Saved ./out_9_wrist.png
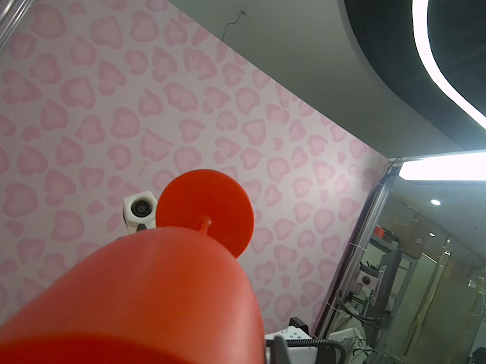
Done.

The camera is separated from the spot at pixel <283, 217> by 82.5 centimeters.
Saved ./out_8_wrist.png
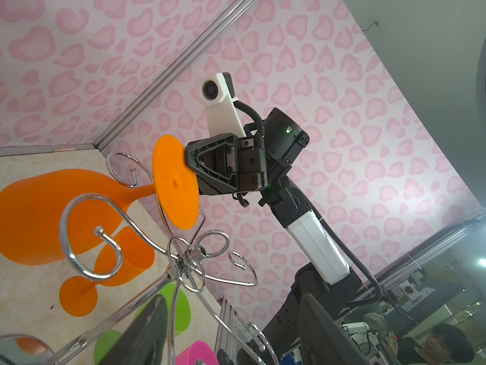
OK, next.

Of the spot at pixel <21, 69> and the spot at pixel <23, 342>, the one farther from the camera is the spot at pixel <21, 69>.
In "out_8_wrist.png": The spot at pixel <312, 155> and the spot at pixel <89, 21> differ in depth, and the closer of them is the spot at pixel <89, 21>.
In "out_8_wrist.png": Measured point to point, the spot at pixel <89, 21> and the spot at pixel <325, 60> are 67.9 centimeters apart.
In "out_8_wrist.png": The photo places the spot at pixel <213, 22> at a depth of 71.5 centimeters.
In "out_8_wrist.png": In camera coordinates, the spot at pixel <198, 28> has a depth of 68.9 centimeters.
